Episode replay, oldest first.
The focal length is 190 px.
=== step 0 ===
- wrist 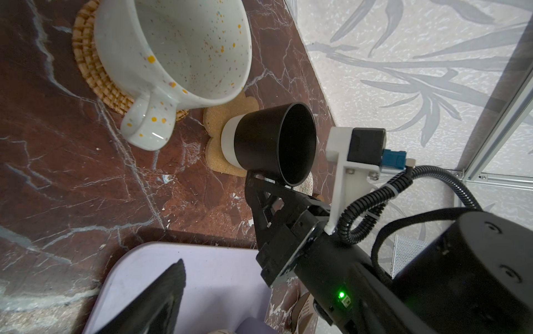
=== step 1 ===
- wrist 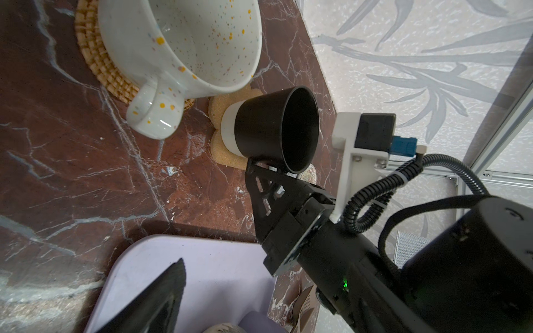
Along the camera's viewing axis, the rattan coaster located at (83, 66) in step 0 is 14.9 centimetres out.
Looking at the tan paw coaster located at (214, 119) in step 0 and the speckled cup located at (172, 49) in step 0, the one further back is the tan paw coaster.
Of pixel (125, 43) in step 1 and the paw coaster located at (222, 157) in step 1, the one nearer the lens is pixel (125, 43) in step 1.
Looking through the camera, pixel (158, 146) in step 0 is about 12.2 centimetres away.
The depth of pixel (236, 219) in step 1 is 29.8 centimetres.
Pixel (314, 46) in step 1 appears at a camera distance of 46.7 centimetres.
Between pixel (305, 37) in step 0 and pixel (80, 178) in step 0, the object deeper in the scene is pixel (305, 37) in step 0.
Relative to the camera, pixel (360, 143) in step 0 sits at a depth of 16.0 centimetres.
